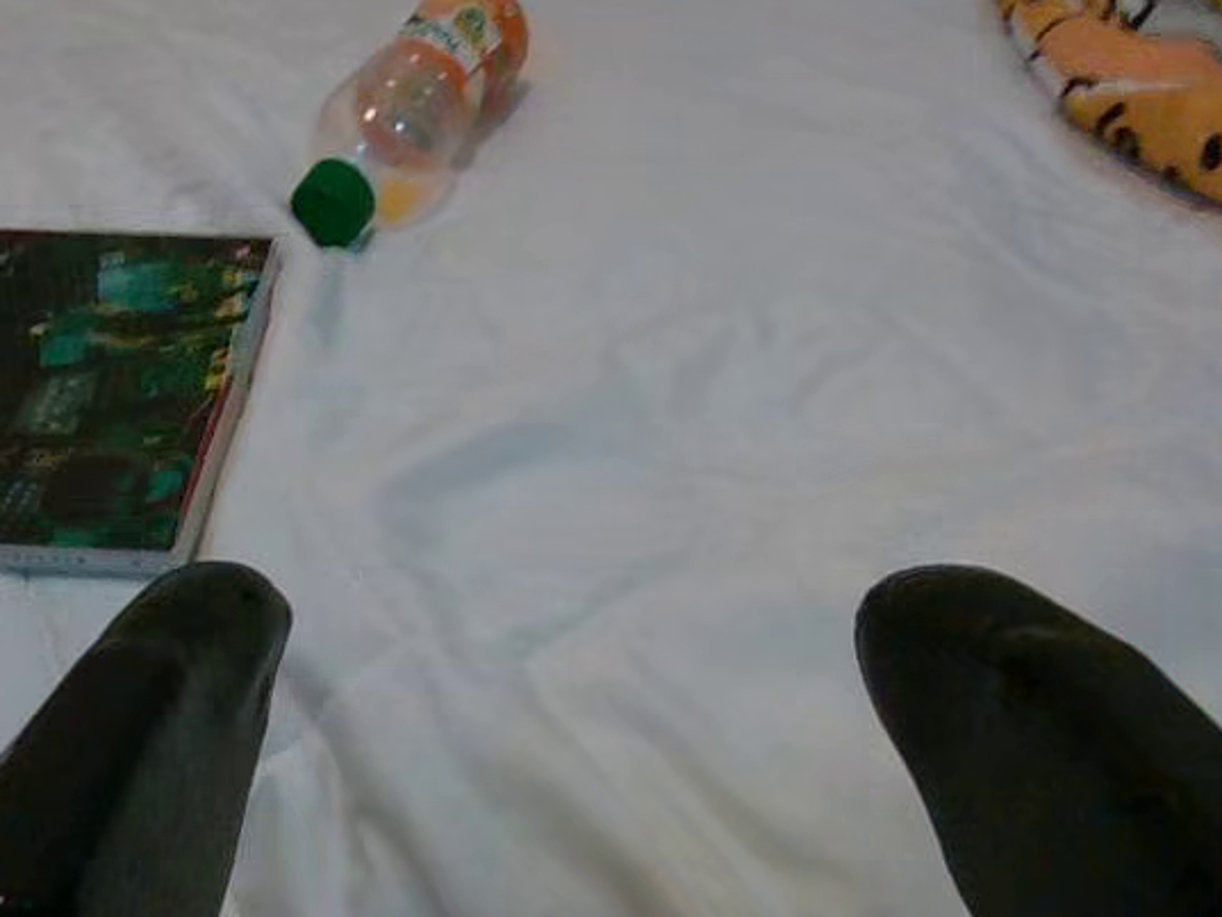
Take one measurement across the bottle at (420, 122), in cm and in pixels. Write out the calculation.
Real span: about 6.0 cm
Opposite edges: (364, 67), (456, 157)
Span in the image = sqrt((456 - 364)^2 + (157 - 67)^2) = 129 px
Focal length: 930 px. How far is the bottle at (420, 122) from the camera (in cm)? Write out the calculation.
Distance from the camera = focal length * real span / span in the image = 930 * 6.0 / 129 = 43.3 cm
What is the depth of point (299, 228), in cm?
37.2
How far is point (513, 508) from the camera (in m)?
0.283
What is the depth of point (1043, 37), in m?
0.502
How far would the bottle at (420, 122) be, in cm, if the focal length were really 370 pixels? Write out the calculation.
Distance from the camera = focal length * real span / span in the image = 370 * 6.0 / 129 = 17.2 cm
